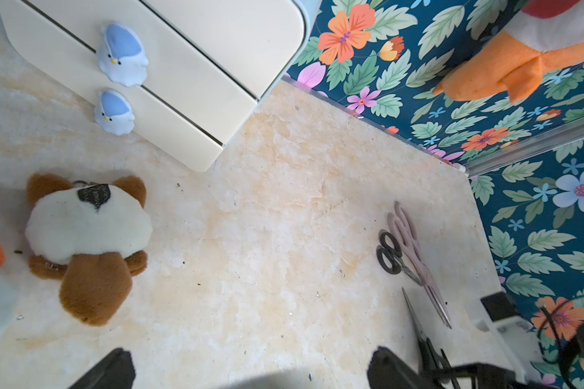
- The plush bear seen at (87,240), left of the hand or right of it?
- left
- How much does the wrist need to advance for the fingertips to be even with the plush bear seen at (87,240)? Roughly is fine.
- about 8 centimeters
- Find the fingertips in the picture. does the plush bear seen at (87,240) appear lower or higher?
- higher
